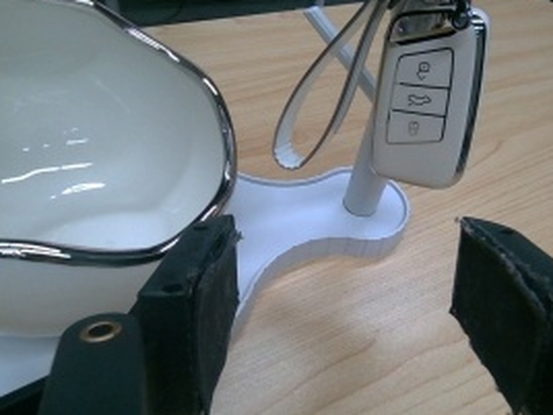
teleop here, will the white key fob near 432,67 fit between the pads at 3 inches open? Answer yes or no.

Yes

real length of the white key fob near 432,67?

2.3 inches

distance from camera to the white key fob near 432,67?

6.4 inches

